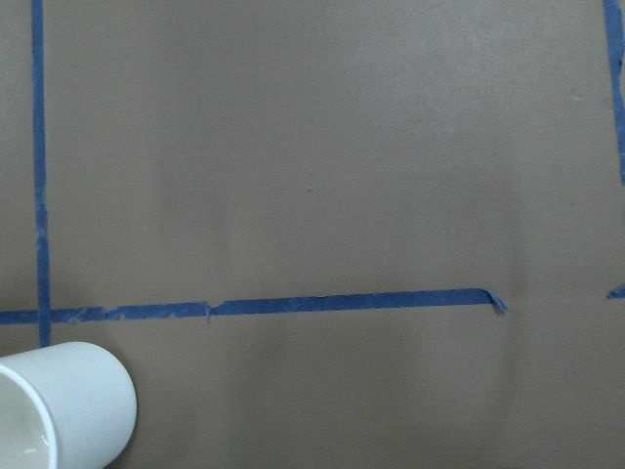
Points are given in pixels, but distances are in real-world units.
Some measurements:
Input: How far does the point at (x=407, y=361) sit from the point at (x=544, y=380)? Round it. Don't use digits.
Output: eight centimetres
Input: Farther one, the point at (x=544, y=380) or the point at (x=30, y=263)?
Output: the point at (x=30, y=263)
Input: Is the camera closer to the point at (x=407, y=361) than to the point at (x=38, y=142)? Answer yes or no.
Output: yes
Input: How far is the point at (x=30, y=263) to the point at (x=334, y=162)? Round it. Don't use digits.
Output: twenty-three centimetres
